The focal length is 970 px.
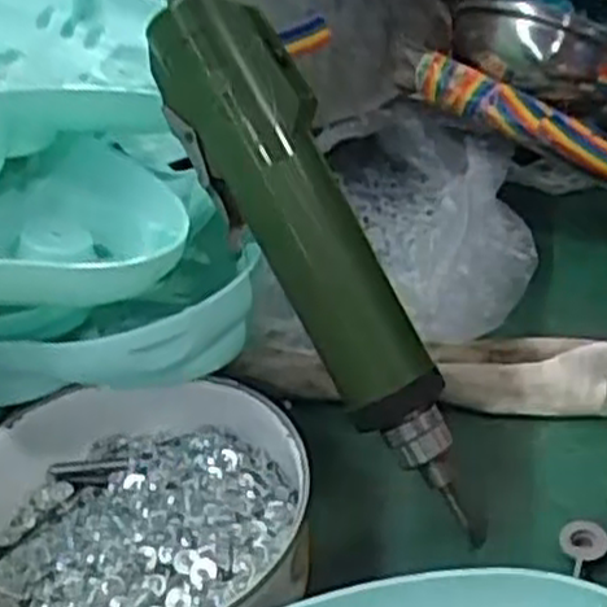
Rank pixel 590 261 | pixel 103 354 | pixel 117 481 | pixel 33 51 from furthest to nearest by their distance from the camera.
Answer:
pixel 590 261, pixel 33 51, pixel 117 481, pixel 103 354

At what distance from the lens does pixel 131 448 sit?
431mm

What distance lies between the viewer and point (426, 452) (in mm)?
389

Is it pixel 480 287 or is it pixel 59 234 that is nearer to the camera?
pixel 59 234

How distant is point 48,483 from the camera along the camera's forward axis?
423mm

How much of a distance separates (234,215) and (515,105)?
191 millimetres

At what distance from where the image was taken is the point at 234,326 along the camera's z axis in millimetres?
396

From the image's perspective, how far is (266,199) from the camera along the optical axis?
1.275 feet

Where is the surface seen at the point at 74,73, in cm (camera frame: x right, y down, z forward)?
(-10.6, -10.7, 46.1)

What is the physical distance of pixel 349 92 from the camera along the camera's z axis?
514 mm

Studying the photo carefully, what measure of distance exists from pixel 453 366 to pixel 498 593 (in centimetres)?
16.6

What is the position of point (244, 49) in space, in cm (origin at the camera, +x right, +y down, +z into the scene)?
(-2.2, -9.7, 37.7)

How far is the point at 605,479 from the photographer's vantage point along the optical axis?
16.49 inches

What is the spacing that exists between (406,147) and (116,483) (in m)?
0.261

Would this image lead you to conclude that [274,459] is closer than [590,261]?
Yes

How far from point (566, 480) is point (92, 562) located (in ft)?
0.670

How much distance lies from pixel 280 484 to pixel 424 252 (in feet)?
0.414

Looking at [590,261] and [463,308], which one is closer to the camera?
[463,308]

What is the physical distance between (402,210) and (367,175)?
41 millimetres

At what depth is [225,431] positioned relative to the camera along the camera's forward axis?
42.7 cm

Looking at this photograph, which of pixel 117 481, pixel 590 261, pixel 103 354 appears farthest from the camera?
pixel 590 261

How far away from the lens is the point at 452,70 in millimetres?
517

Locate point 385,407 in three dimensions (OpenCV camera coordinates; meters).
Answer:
(0.033, 0.041, 0.382)
